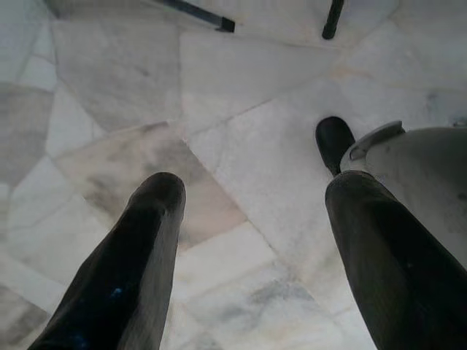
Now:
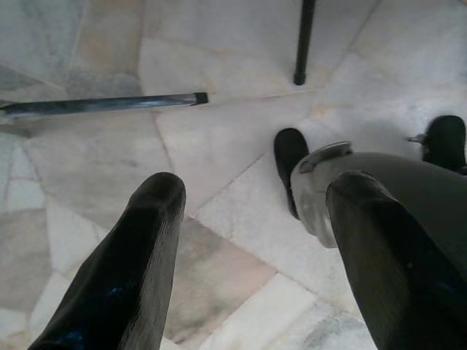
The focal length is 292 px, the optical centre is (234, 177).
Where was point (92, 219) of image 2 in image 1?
[92, 115]
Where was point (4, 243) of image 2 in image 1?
[9, 114]
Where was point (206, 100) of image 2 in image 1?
[232, 30]
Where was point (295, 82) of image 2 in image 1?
[323, 35]
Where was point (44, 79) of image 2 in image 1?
out of view
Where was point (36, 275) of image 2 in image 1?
[28, 152]
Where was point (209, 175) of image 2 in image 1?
[212, 105]
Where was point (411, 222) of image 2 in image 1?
on the gripper
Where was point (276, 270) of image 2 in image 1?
[246, 218]
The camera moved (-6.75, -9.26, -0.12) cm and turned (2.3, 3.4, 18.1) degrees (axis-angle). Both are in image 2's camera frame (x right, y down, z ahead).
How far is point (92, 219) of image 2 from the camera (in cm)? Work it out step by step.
In image 1: (92, 115)
Lens distortion: small
Corrected for the turn = (92, 115) rotated by (-2.3, -3.4, -18.1) degrees = (60, 176)
Parallax in y = 176 - 219 = -43 px
Pixels from centre = 176 - 177 = -1 px
Depth = (focal length × move down - pixels from centre × move ahead) / parallax = (292 × (-9.26) - (-1) × (-0.12)) / (-43) = (-2703.92 - 0.12) / (-43) = -2704.04 / (-43) = 62.9 cm
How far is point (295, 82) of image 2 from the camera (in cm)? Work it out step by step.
In image 1: (323, 35)
Lens distortion: small
Corrected for the turn = (323, 35) rotated by (-2.3, -3.4, -18.1) degrees = (258, 33)
Parallax in y = 33 - 82 = -49 px
Pixels from centre = 33 - 177 = -144 px
Depth = (focal length × move down - pixels from centre × move ahead) / parallax = (292 × (-9.26) - (-144) × (-0.12)) / (-49) = (-2703.92 - 17.28) / (-49) = -2721.2 / (-49) = 55.5 cm
